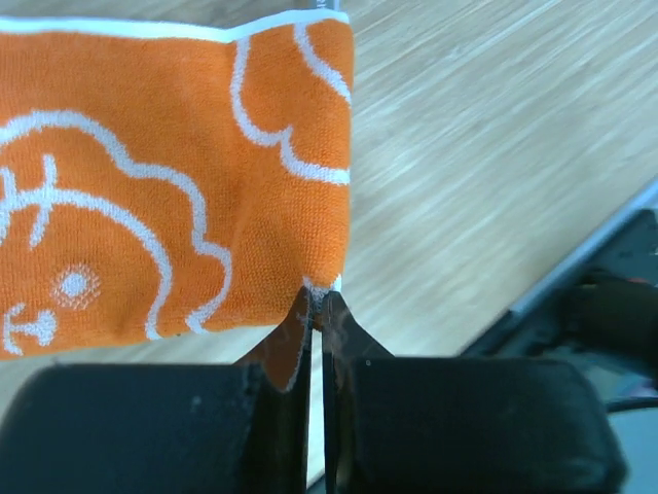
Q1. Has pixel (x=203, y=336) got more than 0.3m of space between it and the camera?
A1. No

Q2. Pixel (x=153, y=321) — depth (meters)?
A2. Roughly 0.167m

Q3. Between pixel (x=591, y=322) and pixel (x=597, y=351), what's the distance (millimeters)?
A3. Roughly 21mm

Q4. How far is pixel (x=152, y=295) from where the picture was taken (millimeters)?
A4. Roughly 171mm

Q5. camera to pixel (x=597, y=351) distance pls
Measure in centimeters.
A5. Roughly 28.1cm

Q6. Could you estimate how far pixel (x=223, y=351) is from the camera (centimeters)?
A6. Roughly 21.2cm

